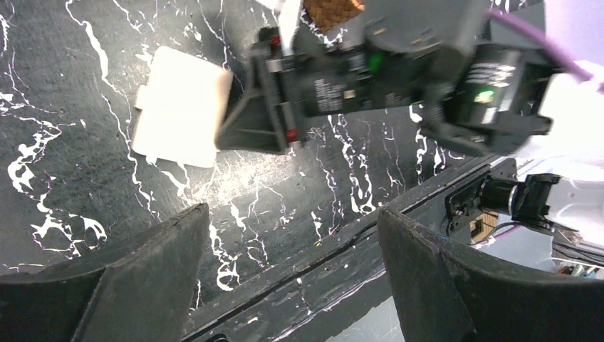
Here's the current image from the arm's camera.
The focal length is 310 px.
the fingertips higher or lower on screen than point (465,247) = Higher.
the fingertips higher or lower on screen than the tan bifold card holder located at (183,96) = Lower.
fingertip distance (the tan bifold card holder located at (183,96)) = 22 cm.
